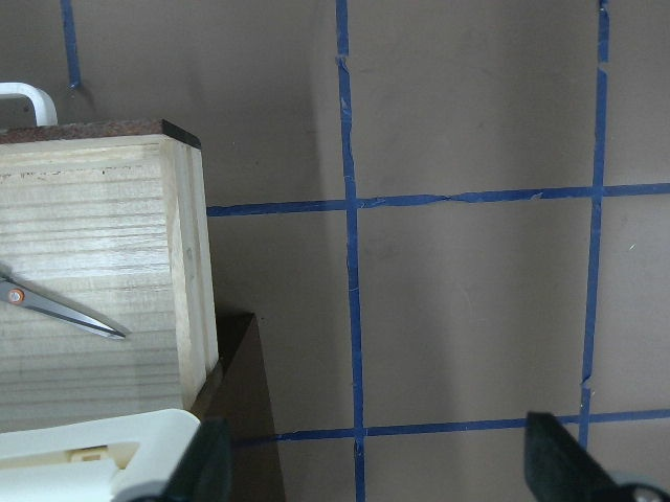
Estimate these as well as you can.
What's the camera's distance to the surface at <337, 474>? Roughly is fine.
52cm.
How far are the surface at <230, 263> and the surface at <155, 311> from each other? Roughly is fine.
13cm.
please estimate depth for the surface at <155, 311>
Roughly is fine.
36cm.
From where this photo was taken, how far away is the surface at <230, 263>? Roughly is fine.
47cm.
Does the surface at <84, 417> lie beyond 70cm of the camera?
No.
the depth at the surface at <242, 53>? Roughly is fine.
44cm.
